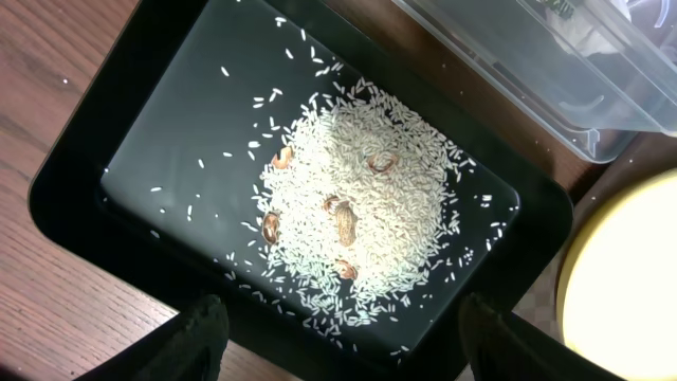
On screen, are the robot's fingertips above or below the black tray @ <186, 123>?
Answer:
Below
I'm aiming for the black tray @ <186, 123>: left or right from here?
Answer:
Left
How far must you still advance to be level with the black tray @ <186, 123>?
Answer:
0.141 metres
